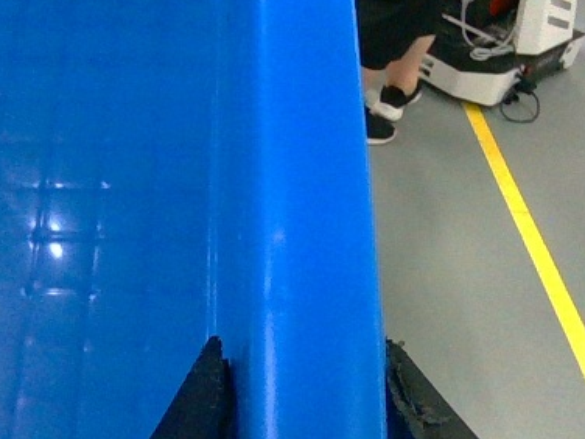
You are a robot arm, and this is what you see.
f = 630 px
**Question:** distance from camera to point (302, 198)? No need to be exact.
**Answer:** around 82 millimeters

**Question:** camera to point (285, 263) distance pls
No need to be exact.
**Answer:** around 79 millimeters

**Question:** What's the distance from my viewpoint to point (151, 186)? No need to be exact.
**Answer:** around 252 millimeters

